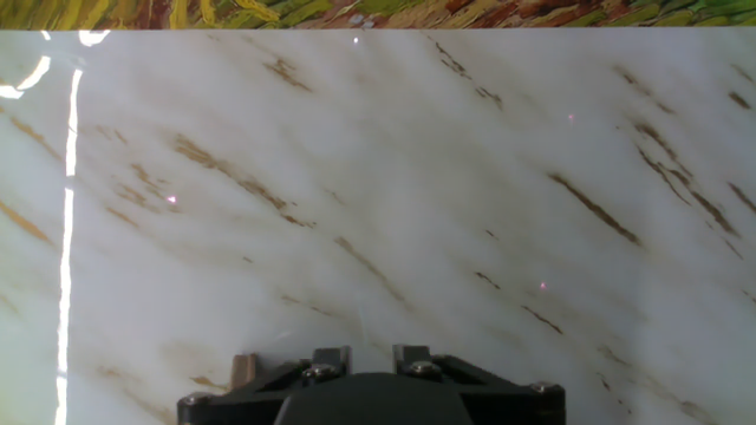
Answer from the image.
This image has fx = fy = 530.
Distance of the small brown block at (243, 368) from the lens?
0.399 m
